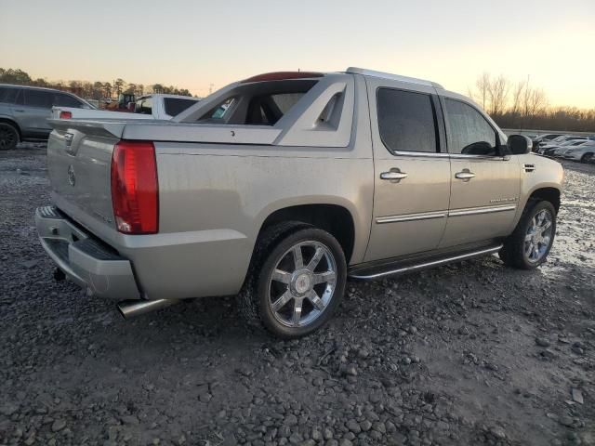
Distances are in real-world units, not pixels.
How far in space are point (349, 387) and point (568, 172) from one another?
20848 mm

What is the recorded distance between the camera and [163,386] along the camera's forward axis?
8.66 ft

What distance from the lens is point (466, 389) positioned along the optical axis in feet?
9.09

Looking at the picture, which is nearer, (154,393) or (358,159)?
(154,393)

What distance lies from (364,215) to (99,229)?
1.76 m

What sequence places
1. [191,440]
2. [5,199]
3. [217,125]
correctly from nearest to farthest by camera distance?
1. [191,440]
2. [217,125]
3. [5,199]

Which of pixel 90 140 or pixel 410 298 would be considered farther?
pixel 410 298

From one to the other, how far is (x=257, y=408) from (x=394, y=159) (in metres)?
2.02

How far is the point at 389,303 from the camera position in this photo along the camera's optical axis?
3.99 m

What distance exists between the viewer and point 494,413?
2564 millimetres

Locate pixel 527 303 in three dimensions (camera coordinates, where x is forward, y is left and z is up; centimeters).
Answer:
(424, -208, -73)

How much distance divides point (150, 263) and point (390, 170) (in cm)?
186

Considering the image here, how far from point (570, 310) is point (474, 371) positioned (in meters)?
1.69

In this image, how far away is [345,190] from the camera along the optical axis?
10.5ft

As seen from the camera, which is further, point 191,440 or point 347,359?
point 347,359

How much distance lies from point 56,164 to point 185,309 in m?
1.42

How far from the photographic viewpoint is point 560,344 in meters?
3.46

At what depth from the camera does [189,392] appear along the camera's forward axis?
2.61 meters

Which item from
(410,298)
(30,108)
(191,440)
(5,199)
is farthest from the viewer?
(30,108)

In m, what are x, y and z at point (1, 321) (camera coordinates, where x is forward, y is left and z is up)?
(3.22, 2.04, -0.68)

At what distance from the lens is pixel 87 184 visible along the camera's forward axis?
282cm

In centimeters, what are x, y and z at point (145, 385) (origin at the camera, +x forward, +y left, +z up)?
(264, 86, -92)

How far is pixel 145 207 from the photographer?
2420mm
